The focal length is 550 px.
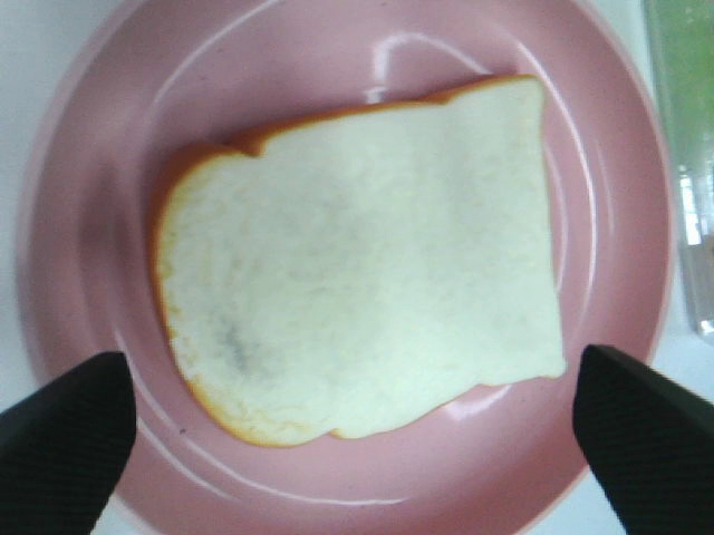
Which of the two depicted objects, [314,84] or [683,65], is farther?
[683,65]

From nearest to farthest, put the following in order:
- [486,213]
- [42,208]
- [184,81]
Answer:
[42,208]
[184,81]
[486,213]

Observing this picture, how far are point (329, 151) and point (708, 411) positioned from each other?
0.352 ft

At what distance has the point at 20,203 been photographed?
156 mm

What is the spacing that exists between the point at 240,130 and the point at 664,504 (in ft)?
0.444

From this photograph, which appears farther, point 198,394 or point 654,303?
point 654,303

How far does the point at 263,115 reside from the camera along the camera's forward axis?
0.167 meters

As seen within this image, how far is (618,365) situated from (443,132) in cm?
8.8

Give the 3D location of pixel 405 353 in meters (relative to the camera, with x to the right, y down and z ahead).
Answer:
(0.016, 0.035, 0.175)

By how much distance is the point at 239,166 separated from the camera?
149 mm

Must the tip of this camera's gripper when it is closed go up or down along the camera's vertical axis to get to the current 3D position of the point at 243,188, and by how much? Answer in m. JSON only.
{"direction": "up", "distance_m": 0.047}

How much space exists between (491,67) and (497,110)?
0.064 feet

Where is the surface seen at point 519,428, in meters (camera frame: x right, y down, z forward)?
(0.064, 0.072, 0.216)

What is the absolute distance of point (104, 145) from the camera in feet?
0.488

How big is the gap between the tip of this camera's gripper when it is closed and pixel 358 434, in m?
0.060

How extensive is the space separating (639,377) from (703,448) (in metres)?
0.020

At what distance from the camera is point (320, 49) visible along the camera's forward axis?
16.9cm

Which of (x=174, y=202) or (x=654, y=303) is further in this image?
(x=654, y=303)

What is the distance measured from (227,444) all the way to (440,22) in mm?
151

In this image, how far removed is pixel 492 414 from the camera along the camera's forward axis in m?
0.215

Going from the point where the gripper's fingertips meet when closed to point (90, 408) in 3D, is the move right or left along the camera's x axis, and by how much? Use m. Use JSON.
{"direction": "left", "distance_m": 0.048}

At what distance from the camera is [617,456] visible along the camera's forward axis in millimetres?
106

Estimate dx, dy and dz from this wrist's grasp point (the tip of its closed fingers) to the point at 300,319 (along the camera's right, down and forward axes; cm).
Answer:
(-1.6, -0.9, 4.1)

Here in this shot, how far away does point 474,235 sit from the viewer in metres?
0.177

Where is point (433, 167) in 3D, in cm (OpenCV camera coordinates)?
(2.4, -2.3, 16.8)

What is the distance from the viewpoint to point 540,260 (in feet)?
0.623

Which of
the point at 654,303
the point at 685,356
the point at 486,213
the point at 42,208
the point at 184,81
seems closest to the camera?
the point at 42,208
